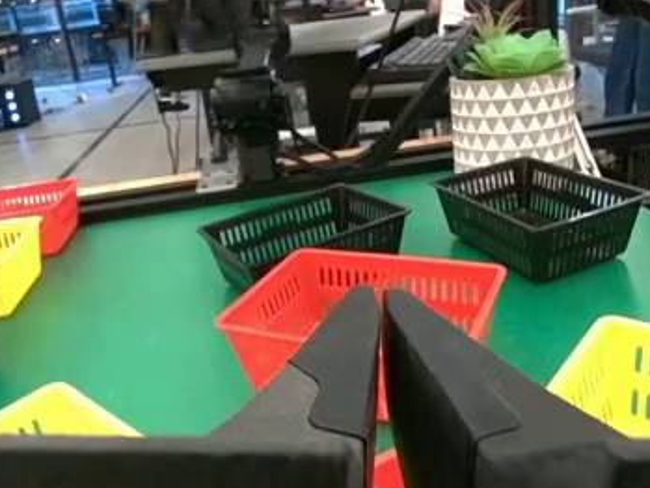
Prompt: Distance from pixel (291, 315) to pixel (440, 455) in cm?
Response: roughly 36.3 cm

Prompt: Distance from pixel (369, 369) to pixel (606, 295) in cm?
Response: roughly 42.0 cm

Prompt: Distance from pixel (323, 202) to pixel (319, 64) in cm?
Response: roughly 52.3 cm

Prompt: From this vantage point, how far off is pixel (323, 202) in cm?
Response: Maybe 59.5 cm.

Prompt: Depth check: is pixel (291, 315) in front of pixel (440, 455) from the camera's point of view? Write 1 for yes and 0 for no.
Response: 0

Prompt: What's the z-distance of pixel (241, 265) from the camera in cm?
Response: Looks like 46.5 cm.

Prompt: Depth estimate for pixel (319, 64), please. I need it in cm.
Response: Estimated at 104.1 cm.

